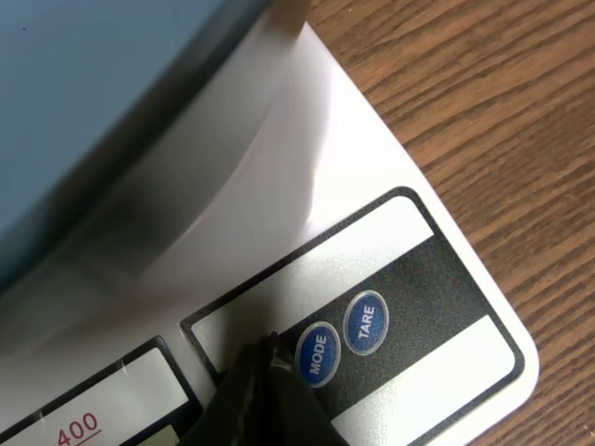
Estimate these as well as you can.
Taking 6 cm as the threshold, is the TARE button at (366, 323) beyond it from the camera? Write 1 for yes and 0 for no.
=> 1
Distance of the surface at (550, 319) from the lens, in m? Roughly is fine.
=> Somewhere near 0.12 m.
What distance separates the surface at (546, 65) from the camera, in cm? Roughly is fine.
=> Roughly 14 cm from the viewpoint.
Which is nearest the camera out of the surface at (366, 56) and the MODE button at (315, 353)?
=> The nearer one is the MODE button at (315, 353).
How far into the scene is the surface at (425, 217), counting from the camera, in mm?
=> 106 mm or so.
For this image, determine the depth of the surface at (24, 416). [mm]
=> Around 92 mm.
